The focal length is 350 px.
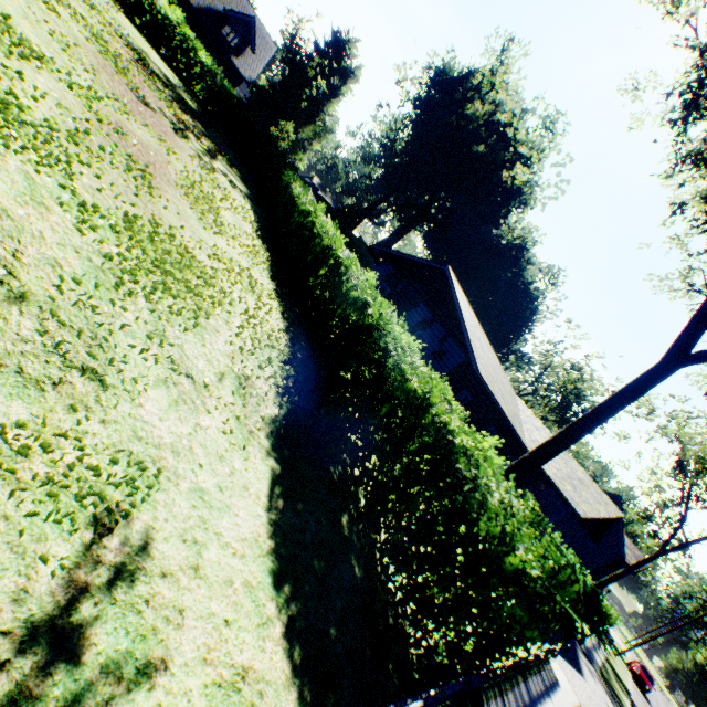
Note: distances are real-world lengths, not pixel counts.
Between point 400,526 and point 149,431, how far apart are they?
4.14 metres

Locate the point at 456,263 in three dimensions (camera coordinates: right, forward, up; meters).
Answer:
(16.45, 56.31, 14.34)

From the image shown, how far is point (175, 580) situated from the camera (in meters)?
3.65

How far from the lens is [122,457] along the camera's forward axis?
401 cm

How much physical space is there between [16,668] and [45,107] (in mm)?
7398

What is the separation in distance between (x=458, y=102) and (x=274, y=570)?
1967 inches

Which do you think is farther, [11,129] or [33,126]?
[33,126]

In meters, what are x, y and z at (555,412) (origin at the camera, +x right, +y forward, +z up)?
(37.82, 66.31, -11.09)

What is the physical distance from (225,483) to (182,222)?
5.57m

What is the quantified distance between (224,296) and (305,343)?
320 centimetres

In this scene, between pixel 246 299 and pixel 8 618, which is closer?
pixel 8 618

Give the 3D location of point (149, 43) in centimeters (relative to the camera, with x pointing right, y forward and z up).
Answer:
(-1215, 2108, 1848)

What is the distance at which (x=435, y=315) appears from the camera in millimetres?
18312

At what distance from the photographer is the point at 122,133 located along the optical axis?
771 cm

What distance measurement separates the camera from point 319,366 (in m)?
9.95

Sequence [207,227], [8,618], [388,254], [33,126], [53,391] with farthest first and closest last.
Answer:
[388,254] > [207,227] > [33,126] > [53,391] > [8,618]

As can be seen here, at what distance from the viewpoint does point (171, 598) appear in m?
3.52

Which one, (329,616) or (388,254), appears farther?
(388,254)

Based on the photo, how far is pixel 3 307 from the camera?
136 inches

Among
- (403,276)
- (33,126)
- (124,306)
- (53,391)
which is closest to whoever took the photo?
(53,391)

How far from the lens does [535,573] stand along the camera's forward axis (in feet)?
16.2

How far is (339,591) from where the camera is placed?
574cm

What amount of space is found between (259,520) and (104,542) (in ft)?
7.28
